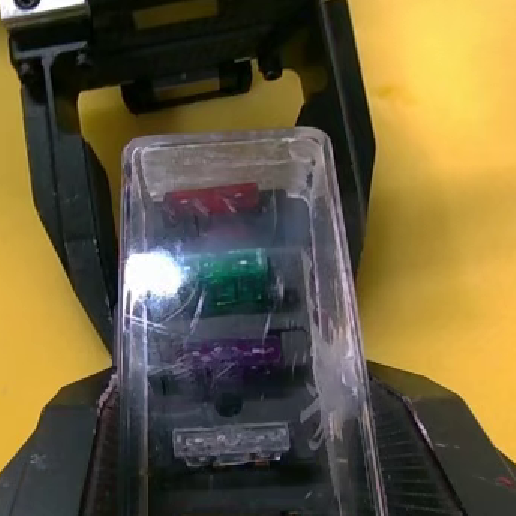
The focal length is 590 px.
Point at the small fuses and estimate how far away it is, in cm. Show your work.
Pixel: (234, 447)
Edges: (173, 449), (288, 441)
Span in pixels = sqrt((288 - 173)**2 + (449 - 441)**2) = 115 px
Physical span ~ 1.7 cm
Depth = focal length * physical span / span in pixels = 590 * 1.7 / 115 = 8.7 cm
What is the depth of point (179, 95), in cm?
15.9
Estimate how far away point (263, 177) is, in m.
0.105
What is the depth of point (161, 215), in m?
0.105
